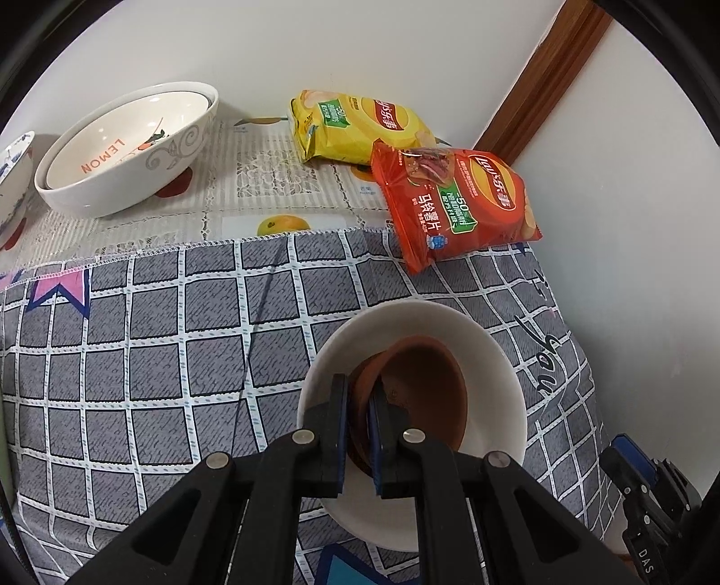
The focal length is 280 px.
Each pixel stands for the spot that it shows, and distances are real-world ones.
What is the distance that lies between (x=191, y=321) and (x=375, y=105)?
0.942ft

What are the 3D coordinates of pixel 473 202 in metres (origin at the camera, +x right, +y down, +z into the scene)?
(0.101, -0.094, 0.208)

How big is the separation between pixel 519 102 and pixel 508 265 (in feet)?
1.038

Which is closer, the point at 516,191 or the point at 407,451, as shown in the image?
the point at 407,451

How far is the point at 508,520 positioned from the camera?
4.1 cm

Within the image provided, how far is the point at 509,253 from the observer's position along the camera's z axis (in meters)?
0.283

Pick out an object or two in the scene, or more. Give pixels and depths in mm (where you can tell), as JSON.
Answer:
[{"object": "brown dish", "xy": [423, 396], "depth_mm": 130}, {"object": "lemon bowl", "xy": [126, 149]}, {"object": "grey checked cloth", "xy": [134, 342], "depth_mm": 135}, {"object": "white bowl", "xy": [495, 360], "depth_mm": 142}]

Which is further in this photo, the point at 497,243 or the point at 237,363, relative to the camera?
the point at 497,243

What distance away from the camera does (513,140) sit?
0.359 m

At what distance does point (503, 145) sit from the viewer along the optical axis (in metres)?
0.379

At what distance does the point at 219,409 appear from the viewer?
5.45 inches

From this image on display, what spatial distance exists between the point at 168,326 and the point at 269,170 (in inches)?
6.76

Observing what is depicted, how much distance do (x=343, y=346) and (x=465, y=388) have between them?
0.063 meters

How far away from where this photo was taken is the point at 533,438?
0.606 feet

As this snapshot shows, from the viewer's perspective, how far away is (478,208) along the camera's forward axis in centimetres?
20.9

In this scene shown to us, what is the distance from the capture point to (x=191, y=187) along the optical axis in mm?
201

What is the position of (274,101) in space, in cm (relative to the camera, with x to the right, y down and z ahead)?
(-10.3, -26.9, 26.6)

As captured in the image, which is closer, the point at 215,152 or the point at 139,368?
the point at 139,368
